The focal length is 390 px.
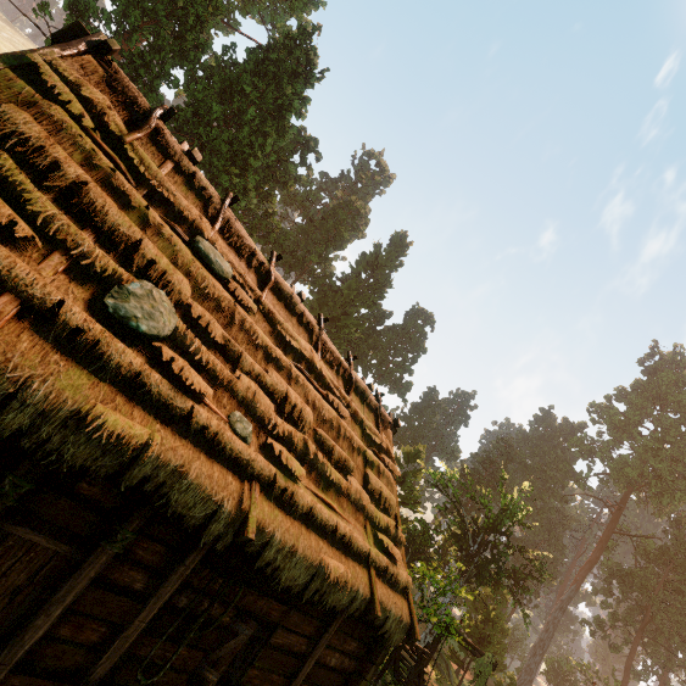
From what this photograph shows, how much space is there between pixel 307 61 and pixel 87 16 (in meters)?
15.7

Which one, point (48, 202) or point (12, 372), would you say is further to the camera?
point (48, 202)

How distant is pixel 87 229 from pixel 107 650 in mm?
5683

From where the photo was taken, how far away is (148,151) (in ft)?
24.4

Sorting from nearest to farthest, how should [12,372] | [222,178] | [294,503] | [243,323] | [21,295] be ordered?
[12,372] → [21,295] → [294,503] → [243,323] → [222,178]

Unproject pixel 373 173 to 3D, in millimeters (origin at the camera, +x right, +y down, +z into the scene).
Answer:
(4834, -26296, 60861)

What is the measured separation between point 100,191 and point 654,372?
72.6 m

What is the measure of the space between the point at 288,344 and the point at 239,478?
150 inches

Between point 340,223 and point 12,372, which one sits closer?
point 12,372

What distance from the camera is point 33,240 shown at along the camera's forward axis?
4768mm

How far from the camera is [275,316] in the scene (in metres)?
9.08

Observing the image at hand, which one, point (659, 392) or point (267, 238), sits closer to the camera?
point (267, 238)

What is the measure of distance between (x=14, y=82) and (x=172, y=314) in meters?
3.55

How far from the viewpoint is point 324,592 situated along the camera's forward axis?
7.59 metres

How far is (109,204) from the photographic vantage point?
228 inches

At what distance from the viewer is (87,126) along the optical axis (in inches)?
244

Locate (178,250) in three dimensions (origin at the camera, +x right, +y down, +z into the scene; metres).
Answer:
(-2.81, -1.58, 6.83)

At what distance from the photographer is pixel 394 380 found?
189 feet

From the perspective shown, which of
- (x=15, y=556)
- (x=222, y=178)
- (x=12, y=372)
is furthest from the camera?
(x=222, y=178)

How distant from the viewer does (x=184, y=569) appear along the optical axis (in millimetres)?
5750

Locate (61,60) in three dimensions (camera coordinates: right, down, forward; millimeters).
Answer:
(-4374, -4399, 6314)

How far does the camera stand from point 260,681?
715 cm

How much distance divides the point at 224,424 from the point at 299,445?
6.66 feet
